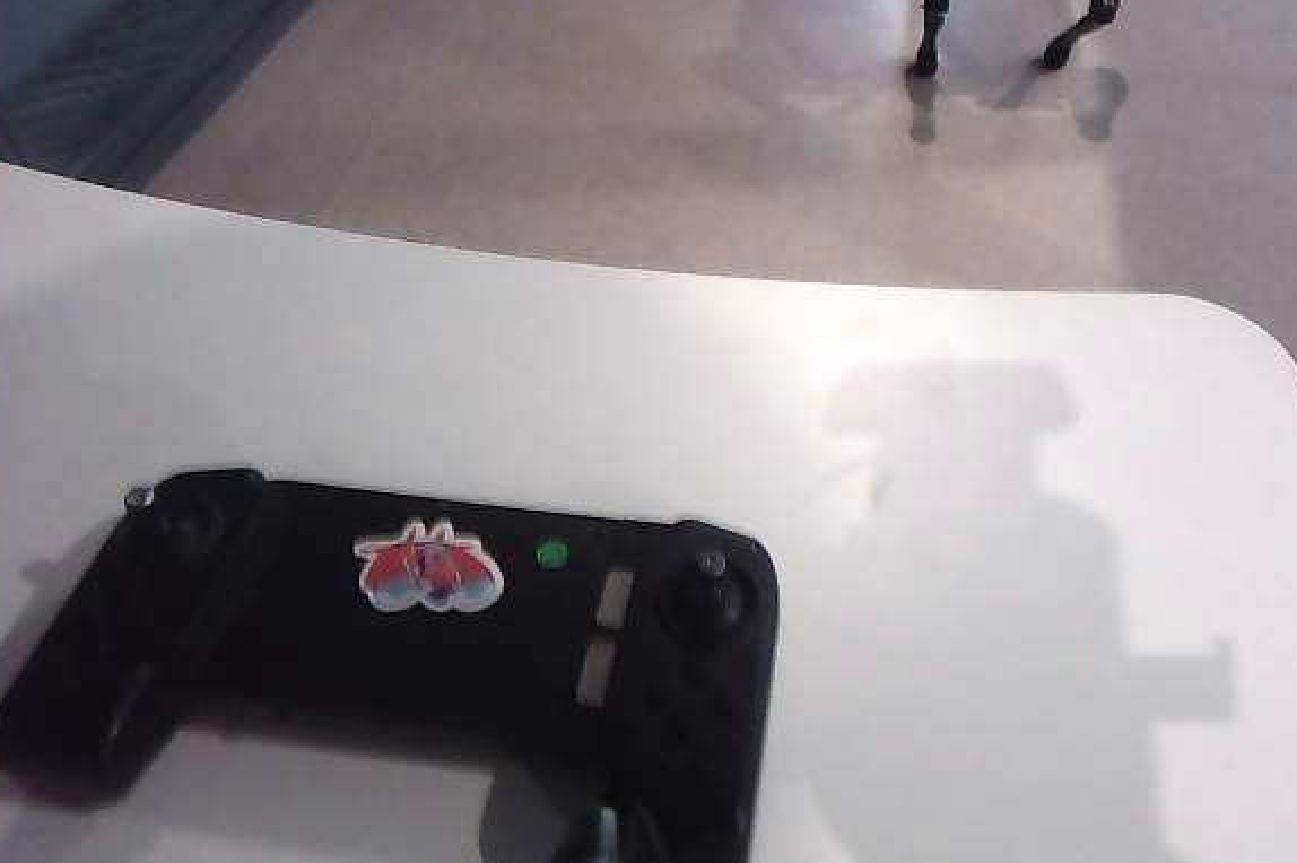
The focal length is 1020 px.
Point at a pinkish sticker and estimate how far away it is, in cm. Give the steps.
Position in the image: (437, 568)
Edge pixels: (362, 567), (498, 567)
Apparent size = 498 - 362 = 136 px
Physical size ≈ 4.3 cm
Depth = focal length · physical size / apparent size = 1020 · 4.3 / 136 = 32.2 cm
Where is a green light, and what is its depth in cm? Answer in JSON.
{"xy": [552, 552], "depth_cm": 32.8}
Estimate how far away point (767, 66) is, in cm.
186.4
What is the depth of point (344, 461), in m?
0.390
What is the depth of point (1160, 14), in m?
1.941
